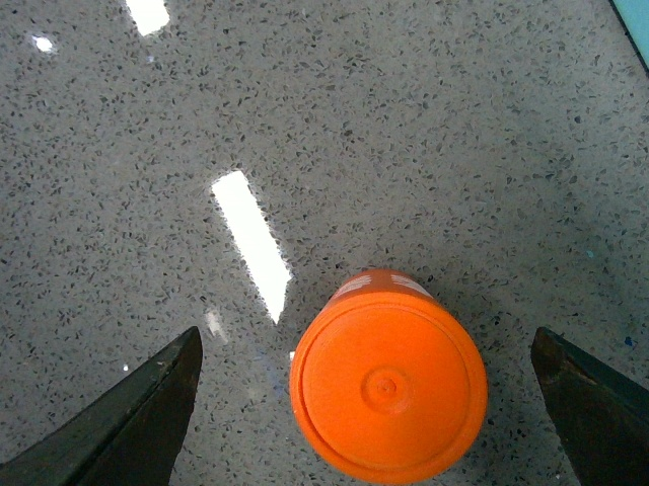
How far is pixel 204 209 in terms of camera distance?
6.95 inches

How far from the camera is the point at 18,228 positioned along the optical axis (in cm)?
18.6

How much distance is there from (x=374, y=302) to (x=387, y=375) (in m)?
0.017

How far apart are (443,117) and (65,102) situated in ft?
0.556

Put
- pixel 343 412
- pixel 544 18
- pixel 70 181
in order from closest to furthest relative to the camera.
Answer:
pixel 343 412 < pixel 544 18 < pixel 70 181

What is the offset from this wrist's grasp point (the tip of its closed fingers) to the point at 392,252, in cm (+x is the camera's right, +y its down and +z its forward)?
(2.0, -2.1, 6.8)

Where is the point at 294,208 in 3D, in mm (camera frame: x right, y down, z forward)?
(-13, -17, 172)

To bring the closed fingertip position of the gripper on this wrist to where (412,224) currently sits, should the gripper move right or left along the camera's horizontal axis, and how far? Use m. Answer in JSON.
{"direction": "right", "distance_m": 0.028}

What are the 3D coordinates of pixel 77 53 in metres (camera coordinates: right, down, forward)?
(-0.113, -0.089, 0.183)

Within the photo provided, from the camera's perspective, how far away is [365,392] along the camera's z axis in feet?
0.302

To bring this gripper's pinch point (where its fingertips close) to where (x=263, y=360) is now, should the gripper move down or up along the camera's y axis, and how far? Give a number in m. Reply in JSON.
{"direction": "down", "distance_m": 0.026}

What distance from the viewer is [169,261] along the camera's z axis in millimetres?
178

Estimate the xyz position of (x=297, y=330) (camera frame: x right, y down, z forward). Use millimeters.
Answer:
(-12, 35, 172)

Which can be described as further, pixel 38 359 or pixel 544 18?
pixel 38 359

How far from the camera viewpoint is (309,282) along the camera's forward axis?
0.172 metres

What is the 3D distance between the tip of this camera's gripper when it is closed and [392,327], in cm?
1.3

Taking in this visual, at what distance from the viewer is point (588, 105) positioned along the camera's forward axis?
0.159 m

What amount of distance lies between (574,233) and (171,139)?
6.84 inches

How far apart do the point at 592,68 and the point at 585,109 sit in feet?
0.055

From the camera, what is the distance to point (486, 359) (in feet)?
0.540

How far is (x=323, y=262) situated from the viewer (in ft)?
0.561

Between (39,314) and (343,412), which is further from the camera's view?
(39,314)

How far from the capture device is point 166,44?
17.8 centimetres

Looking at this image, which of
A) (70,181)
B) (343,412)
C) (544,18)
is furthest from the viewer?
(70,181)

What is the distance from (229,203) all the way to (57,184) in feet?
0.272

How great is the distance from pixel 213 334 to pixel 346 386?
0.328 ft

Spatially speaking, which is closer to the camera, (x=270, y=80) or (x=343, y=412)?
(x=343, y=412)
